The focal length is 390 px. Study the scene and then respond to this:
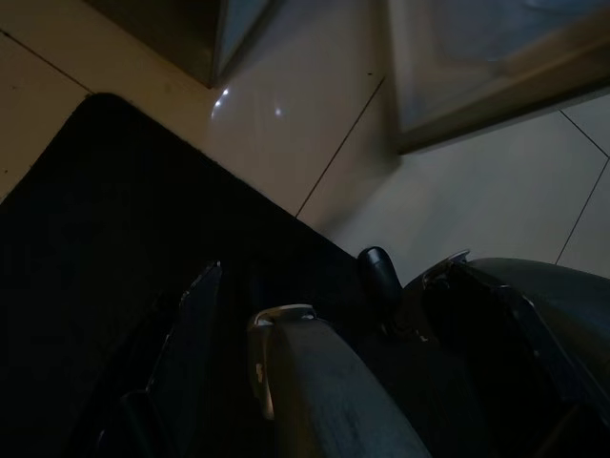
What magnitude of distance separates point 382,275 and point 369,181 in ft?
0.583

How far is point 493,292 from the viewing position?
0.291 feet

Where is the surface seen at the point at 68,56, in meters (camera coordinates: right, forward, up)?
(-0.375, 0.603, 0.267)

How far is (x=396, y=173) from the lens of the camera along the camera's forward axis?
0.756 m

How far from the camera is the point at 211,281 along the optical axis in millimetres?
101

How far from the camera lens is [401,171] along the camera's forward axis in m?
0.760

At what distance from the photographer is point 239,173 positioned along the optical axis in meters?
0.668

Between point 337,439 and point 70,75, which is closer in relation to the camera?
point 337,439

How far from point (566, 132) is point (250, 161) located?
0.763 meters

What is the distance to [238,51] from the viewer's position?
2.181 ft

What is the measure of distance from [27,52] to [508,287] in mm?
744

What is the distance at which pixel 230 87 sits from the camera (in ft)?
2.181

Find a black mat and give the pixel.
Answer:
(114, 239)

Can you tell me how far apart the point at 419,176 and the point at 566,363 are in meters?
0.734

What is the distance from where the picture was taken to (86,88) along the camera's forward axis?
2.000 feet

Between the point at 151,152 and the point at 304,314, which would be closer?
the point at 304,314

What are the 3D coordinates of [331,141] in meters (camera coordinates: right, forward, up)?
(0.041, 0.714, 0.158)

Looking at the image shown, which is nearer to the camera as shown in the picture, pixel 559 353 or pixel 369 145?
pixel 559 353
